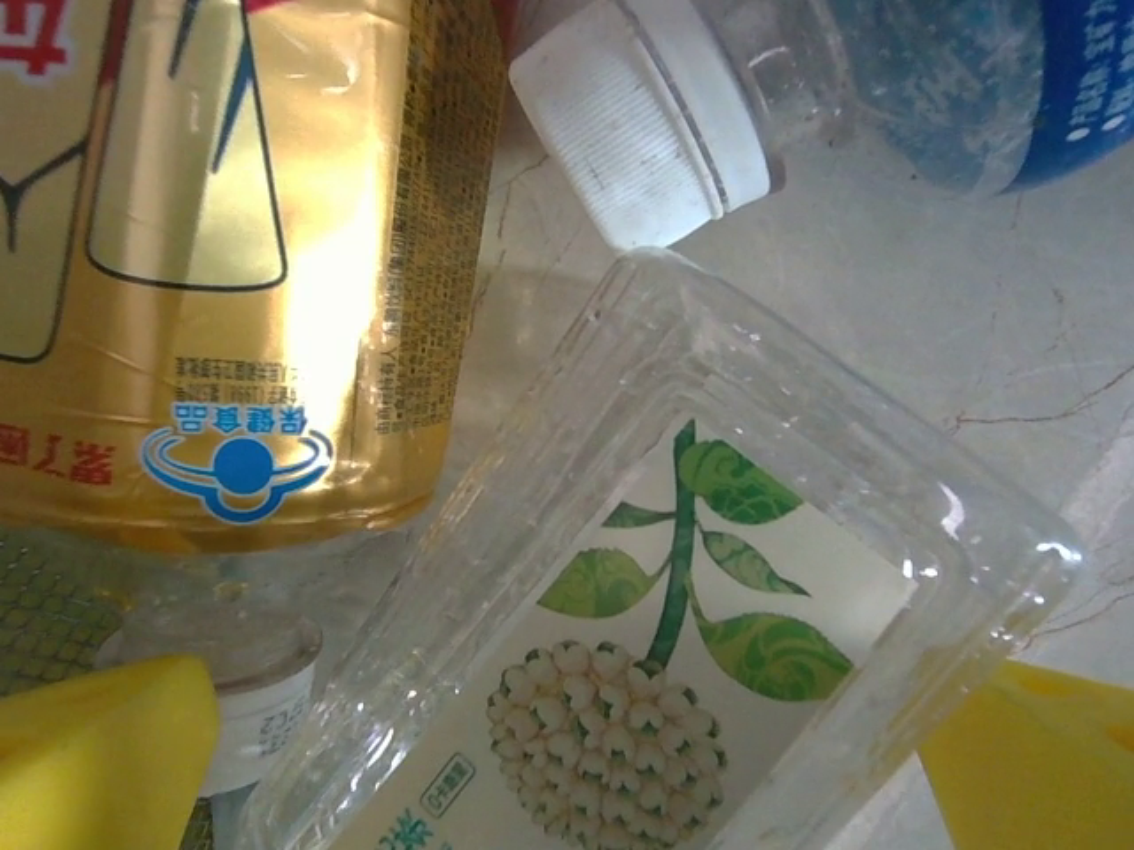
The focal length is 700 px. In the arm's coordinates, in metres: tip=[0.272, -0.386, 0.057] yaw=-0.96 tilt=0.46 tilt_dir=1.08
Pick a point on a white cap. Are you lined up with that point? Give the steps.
White cap: at (645, 117)
Spot straight below the gripper: (562, 690)
Offset right in the image ≈ 0.012 m
Offset up in the image ≈ 0.070 m
Image right, in the arm's axes = (cos(yaw), sin(yaw)) = (cos(-0.96), sin(-0.96)) = (0.574, -0.819)
Image up, in the arm's axes = (-sin(yaw), cos(yaw)) = (0.819, 0.574)
Move = offset right * image right + offset up * image up = 0.012 * (0.574, -0.819) + 0.070 * (0.819, 0.574) = (0.064, 0.030) m
Target = tip + move = (0.272, -0.386) + (0.064, 0.030) = (0.336, -0.356) m
Distance to move = sqrt(0.064^2 + 0.030^2) = 0.071 m
Lined up (within 0.02 m)? 0.071 >= 0.02, so no
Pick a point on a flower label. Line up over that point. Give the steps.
Flower label: at (675, 638)
Spot straight below the gripper: (562, 690)
Offset right in the image ≈ 0.016 m
Offset up in the image ≈ 0.016 m
Image right, in the arm's axes = (cos(yaw), sin(yaw)) = (cos(-0.96), sin(-0.96)) = (0.574, -0.819)
Image up, in the arm's axes = (-sin(yaw), cos(yaw)) = (0.819, 0.574)
Move = offset right * image right + offset up * image up = 0.016 * (0.574, -0.819) + 0.016 * (0.819, 0.574) = (0.022, -0.004) m
Target = tip + move = (0.272, -0.386) + (0.022, -0.004) = (0.294, -0.390) m
Distance to move = sqrt(0.022^2 + (-0.004)^2) = 0.022 m
Already lined up (within 0.02 m)? 0.022 >= 0.02, so no
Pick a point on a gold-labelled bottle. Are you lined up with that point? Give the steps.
Gold-labelled bottle: at (231, 264)
Spot straight below the gripper: (562, 690)
Offset right in the image ≈ -0.030 m
Offset up in the image ≈ 0.053 m
Image right, in the arm's axes = (cos(yaw), sin(yaw)) = (cos(-0.96), sin(-0.96)) = (0.574, -0.819)
Image up, in the arm's axes = (-sin(yaw), cos(yaw)) = (0.819, 0.574)
Move = offset right * image right + offset up * image up = -0.030 * (0.574, -0.819) + 0.053 * (0.819, 0.574) = (0.026, 0.055) m
Target = tip + move = (0.272, -0.386) + (0.026, 0.055) = (0.298, -0.331) m
Distance to move = sqrt(0.026^2 + 0.055^2) = 0.061 m
Lined up (within 0.02 m)? 0.061 >= 0.02, so no
